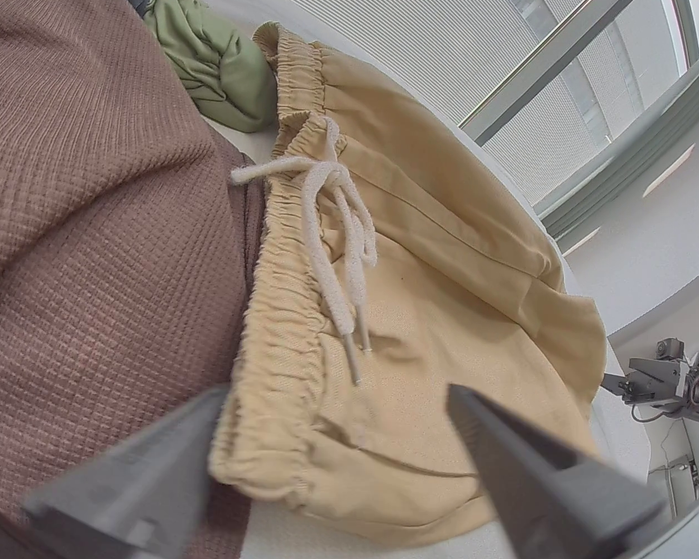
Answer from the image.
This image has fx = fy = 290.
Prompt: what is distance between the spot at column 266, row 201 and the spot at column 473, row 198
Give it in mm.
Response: 131 millimetres.

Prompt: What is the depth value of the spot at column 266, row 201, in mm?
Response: 134 millimetres.

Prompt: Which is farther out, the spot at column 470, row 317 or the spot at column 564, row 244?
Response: The spot at column 564, row 244.

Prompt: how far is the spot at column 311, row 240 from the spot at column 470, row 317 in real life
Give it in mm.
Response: 144 millimetres.

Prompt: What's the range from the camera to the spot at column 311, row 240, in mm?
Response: 119 millimetres.

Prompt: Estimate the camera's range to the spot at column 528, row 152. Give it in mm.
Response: 1339 millimetres.

